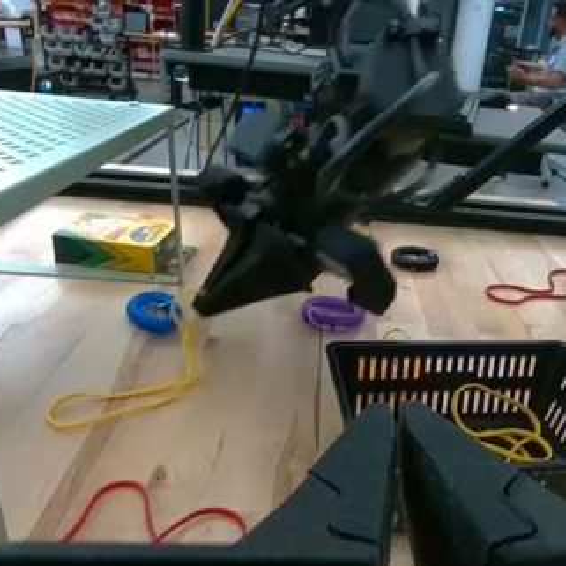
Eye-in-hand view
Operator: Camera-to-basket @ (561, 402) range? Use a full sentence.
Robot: The depth of the basket @ (561, 402) is 35.3 cm.
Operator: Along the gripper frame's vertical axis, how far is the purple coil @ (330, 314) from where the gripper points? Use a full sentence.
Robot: The gripper's vertical error to the purple coil @ (330, 314), expressed in its own frame, is 10.1 cm down.
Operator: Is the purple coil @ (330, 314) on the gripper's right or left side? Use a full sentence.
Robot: Relative to my fingers, the purple coil @ (330, 314) is on my left.
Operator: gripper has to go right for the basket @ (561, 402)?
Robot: Yes
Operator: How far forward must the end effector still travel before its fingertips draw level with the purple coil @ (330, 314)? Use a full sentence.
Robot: The approach-axis offset between the TCP and the purple coil @ (330, 314) is 35.5 cm.
